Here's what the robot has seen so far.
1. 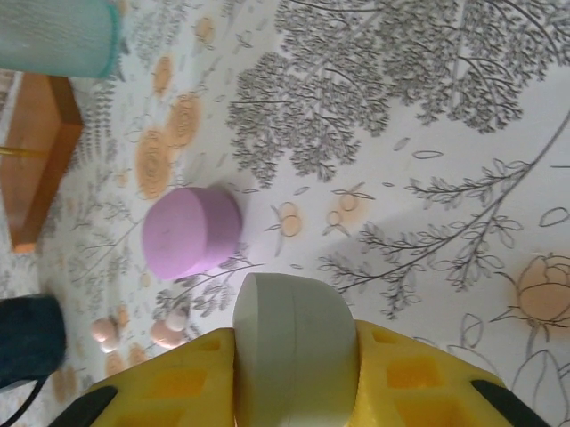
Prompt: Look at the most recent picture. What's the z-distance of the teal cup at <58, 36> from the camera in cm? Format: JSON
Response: {"answer_cm": 21.8}

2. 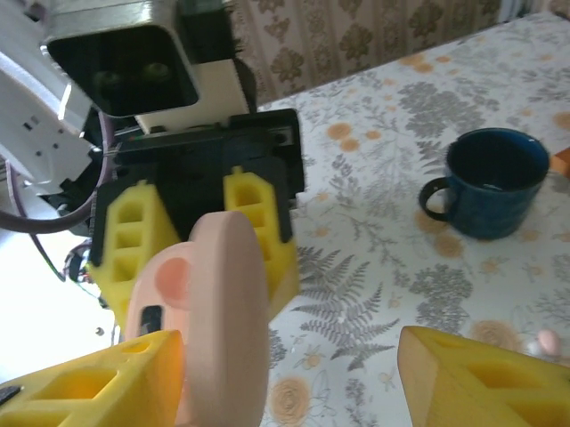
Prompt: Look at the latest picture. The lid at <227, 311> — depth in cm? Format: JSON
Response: {"answer_cm": 7.9}

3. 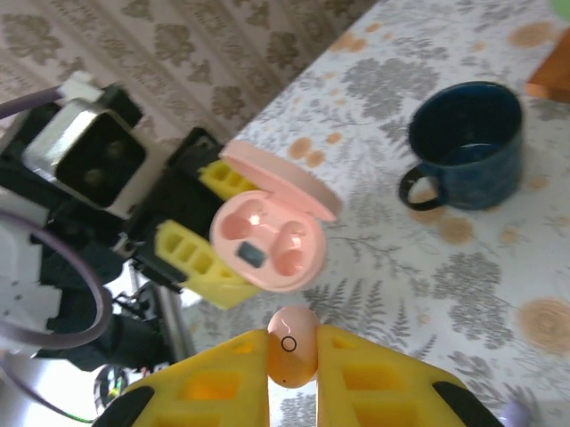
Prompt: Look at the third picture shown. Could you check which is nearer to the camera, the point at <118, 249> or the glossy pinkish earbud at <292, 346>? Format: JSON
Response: {"answer": "glossy pinkish earbud at <292, 346>"}

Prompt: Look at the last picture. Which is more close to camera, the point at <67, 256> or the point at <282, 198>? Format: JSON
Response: {"answer": "point at <282, 198>"}

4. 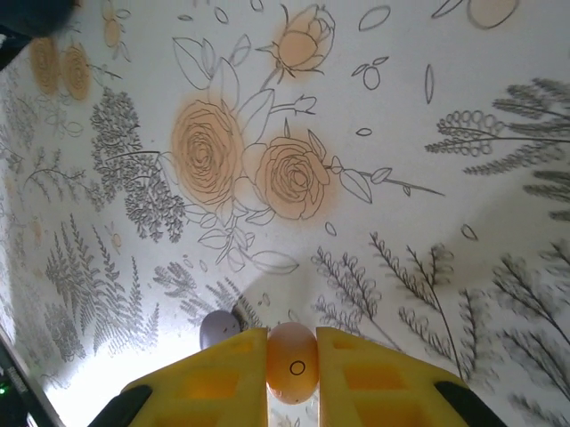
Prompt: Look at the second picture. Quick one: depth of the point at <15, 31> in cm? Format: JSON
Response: {"answer_cm": 24.8}

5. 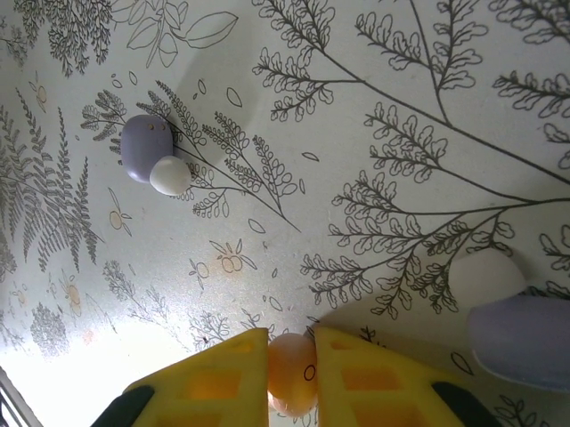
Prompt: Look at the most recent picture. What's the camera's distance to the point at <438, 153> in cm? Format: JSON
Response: {"answer_cm": 7.1}

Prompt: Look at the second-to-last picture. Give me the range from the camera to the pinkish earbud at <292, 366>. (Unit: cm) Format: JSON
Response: {"answer_cm": 8.8}

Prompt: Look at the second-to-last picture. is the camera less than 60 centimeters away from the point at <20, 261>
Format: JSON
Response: {"answer": true}

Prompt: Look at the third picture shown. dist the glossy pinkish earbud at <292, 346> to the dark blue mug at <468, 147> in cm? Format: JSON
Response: {"answer_cm": 33.6}

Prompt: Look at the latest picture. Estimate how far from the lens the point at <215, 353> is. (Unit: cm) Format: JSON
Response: {"answer_cm": 7.6}

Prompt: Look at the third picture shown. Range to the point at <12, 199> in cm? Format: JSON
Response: {"answer_cm": 25.2}

